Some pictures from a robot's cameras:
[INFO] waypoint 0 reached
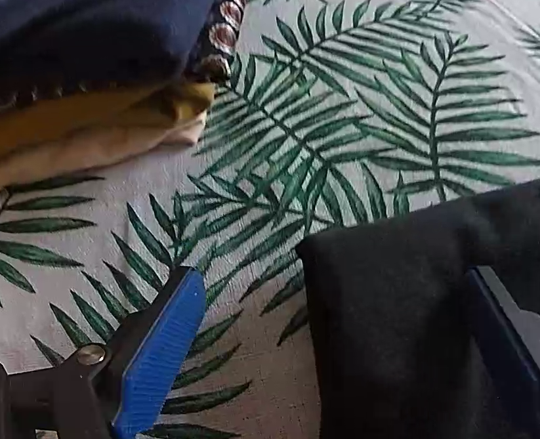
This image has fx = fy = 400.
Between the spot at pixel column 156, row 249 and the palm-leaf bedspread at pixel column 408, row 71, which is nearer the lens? the spot at pixel column 156, row 249
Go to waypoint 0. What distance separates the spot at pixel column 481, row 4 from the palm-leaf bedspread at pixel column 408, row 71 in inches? about 4.2 in
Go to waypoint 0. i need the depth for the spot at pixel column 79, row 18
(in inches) about 4.4 in
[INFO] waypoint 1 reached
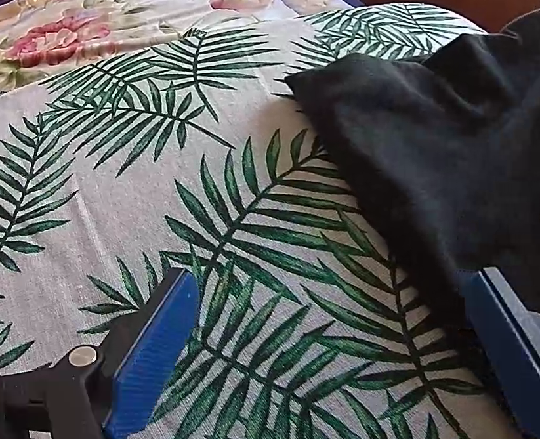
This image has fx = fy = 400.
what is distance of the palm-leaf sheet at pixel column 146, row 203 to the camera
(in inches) about 7.2 in
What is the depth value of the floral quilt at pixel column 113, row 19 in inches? about 32.9 in
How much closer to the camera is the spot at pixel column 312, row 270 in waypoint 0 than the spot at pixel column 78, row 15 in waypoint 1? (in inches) 28.6 in
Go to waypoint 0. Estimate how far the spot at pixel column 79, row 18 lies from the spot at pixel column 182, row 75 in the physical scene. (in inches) about 1.8 in
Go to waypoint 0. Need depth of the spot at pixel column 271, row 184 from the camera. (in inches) about 6.1 in
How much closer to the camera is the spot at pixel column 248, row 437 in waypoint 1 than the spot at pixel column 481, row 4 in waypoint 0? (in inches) 3.8 in
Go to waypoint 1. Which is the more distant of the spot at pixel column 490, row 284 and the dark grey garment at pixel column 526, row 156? the dark grey garment at pixel column 526, row 156
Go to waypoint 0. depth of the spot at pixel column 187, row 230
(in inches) about 5.8 in
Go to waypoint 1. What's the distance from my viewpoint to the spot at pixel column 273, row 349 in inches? about 5.7 in
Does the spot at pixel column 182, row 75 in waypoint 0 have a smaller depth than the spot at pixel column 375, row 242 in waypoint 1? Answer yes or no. yes
